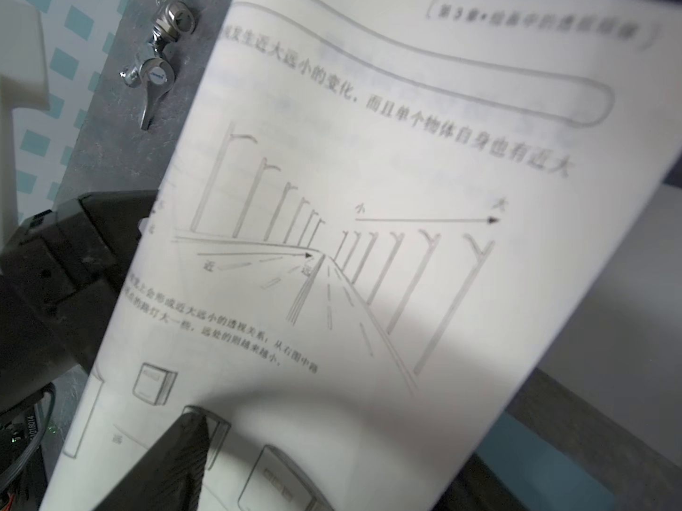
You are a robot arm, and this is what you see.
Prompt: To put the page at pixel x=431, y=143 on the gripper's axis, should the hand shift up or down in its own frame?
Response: up

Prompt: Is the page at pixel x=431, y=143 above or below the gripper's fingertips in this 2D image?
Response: above

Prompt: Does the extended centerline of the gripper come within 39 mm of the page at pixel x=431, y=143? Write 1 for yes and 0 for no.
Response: 0

